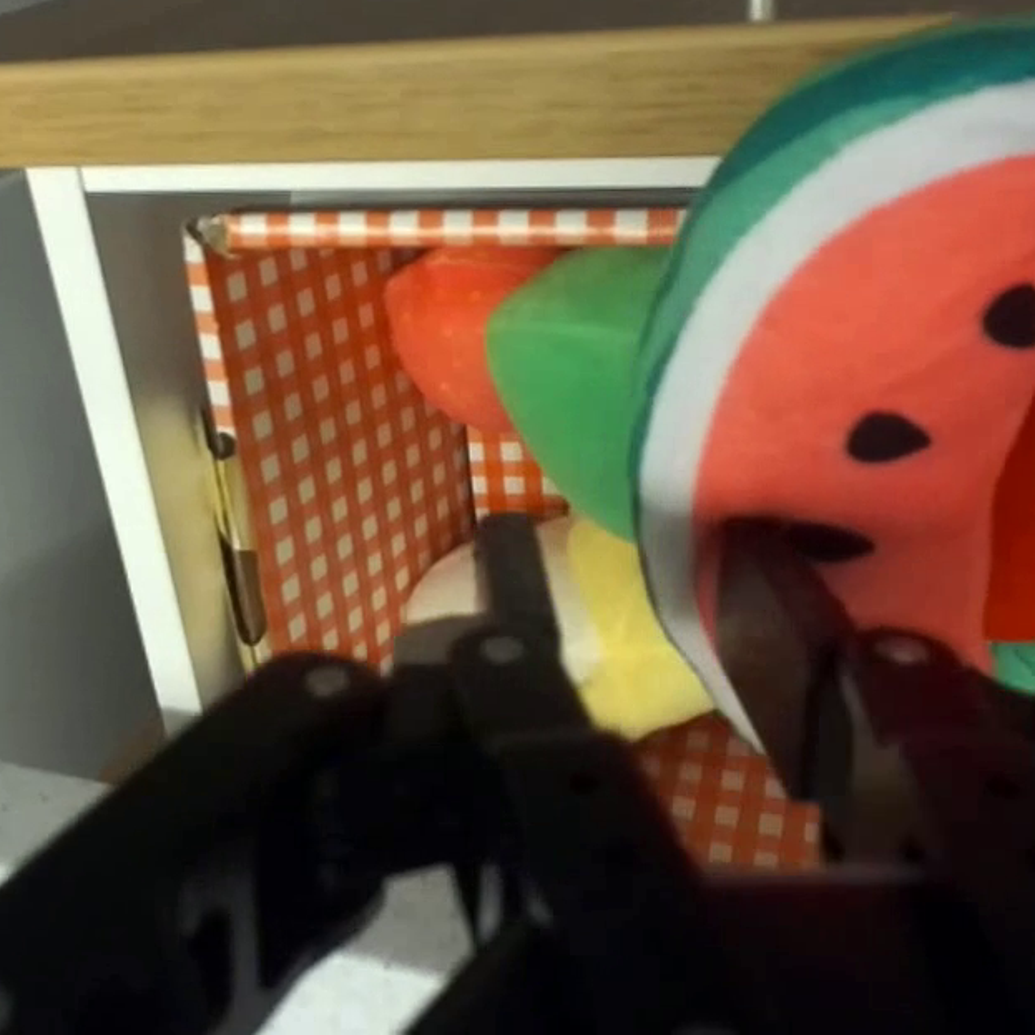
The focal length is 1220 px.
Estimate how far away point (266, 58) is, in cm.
19.5
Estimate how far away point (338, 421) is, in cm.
29.4
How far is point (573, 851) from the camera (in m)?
0.09
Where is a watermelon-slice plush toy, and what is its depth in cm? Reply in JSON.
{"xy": [906, 215], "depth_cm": 12.6}
